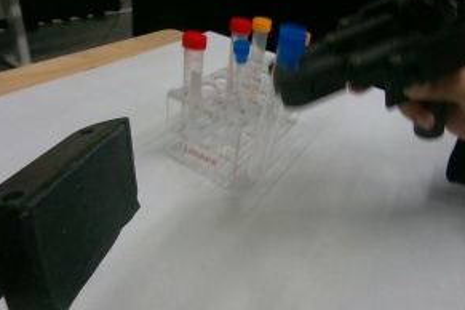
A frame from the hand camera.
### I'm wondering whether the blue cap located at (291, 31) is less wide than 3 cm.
yes

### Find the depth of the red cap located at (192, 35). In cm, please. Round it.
29 cm

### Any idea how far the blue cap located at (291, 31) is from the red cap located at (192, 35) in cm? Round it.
12 cm

